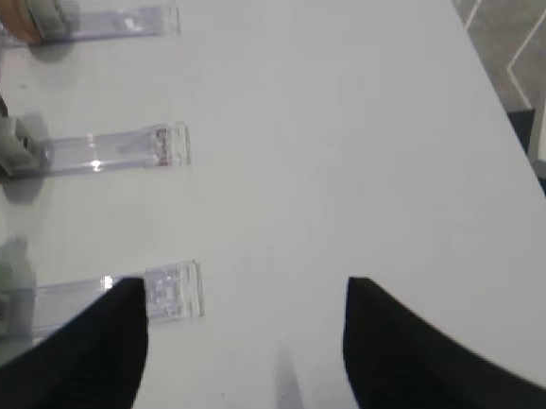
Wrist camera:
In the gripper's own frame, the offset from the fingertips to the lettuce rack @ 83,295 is 111 mm to the left, 103 mm down and 173 mm forward.
